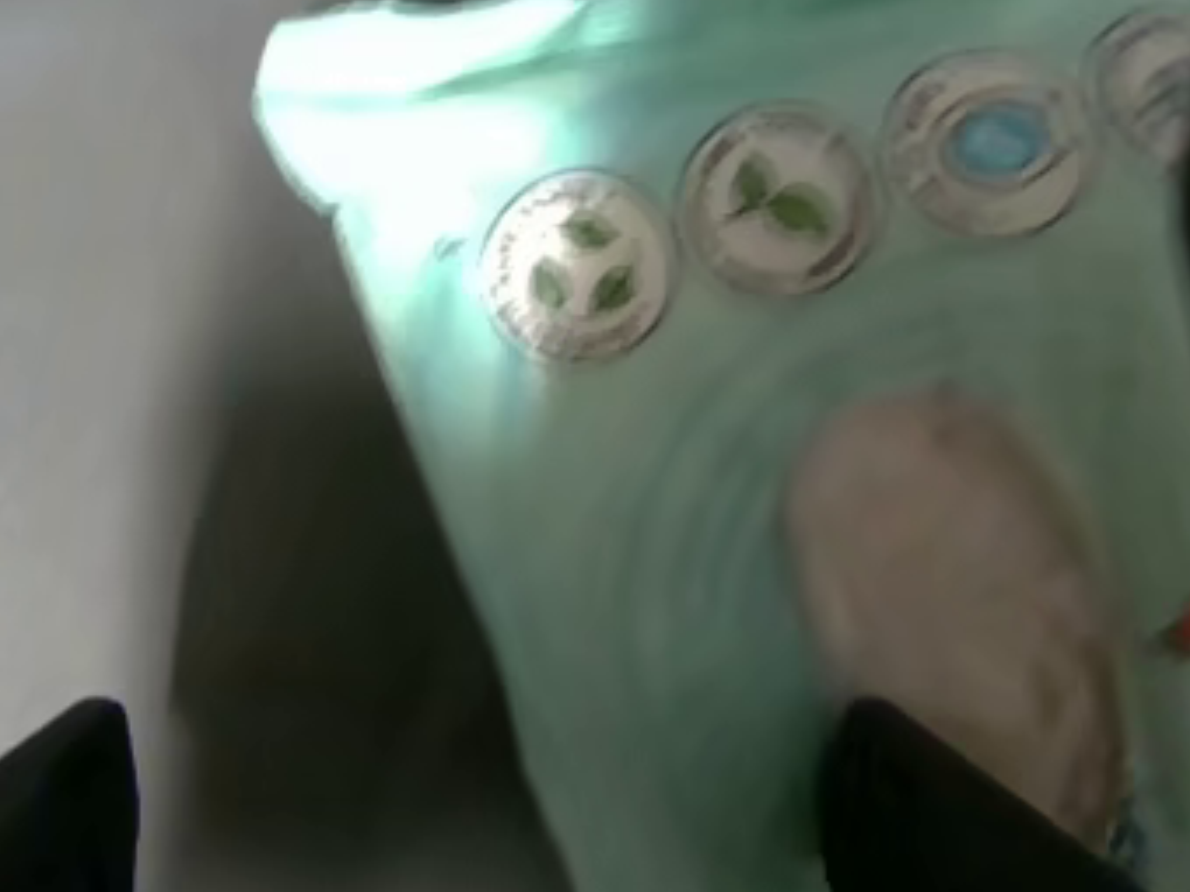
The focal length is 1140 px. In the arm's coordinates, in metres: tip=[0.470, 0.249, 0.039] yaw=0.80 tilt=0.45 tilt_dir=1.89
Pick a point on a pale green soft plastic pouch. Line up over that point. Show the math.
Pale green soft plastic pouch: at (621, 383)
Going straight down, the gripper lands at: (434, 717)
Gap right in the picture ~ 0.012 m
Gap up in the picture ~ 0.032 m
Picture right, in the arm's axes = (cos(yaw), sin(yaw)) = (cos(0.80), sin(0.80)) = (0.697, 0.717)
Picture up, in the arm's axes = (-sin(yaw), cos(yaw)) = (-0.717, 0.697)
Move = gap right * picture right + gap up * picture up = 0.012 * (0.697, 0.717) + 0.032 * (-0.717, 0.697) = (-0.015, 0.031) m
Goal = tip + move = (0.470, 0.249) + (-0.015, 0.031) = (0.455, 0.280) m
Length of the move = sqrt((-0.015)**2 + 0.031**2) = 0.034 m
Already lined up (within 0.02 m)? 0.034 >= 0.02, so no
